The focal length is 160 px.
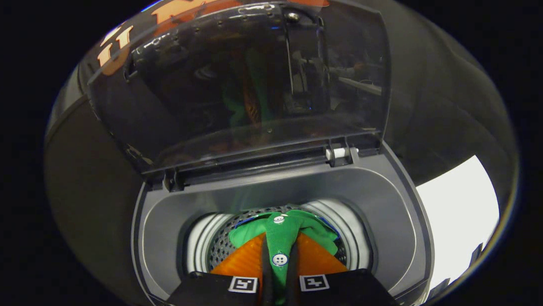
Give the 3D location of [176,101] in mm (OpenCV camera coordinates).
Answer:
(-104, -67, 150)

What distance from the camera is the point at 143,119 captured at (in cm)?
15.5

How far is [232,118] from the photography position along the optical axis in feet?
0.560

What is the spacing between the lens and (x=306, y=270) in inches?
2.76

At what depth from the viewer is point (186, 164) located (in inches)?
8.09

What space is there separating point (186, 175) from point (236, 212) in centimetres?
10.2

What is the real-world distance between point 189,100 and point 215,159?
3.67 inches

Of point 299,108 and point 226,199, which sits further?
point 226,199

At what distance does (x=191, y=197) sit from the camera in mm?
207

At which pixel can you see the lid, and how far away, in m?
[194,82], 0.139 m

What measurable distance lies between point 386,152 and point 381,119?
0.049m

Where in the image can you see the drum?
(215,247)

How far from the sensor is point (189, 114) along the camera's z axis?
162 mm

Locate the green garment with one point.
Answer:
[280, 240]

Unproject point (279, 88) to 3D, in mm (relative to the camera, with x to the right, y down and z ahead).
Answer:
(7, -74, 150)

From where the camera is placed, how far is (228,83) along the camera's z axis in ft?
0.474

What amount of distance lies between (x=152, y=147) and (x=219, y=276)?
204 millimetres

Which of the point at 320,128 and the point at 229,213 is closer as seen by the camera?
the point at 320,128

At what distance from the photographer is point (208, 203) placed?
0.718 feet

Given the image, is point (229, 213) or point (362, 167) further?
point (229, 213)
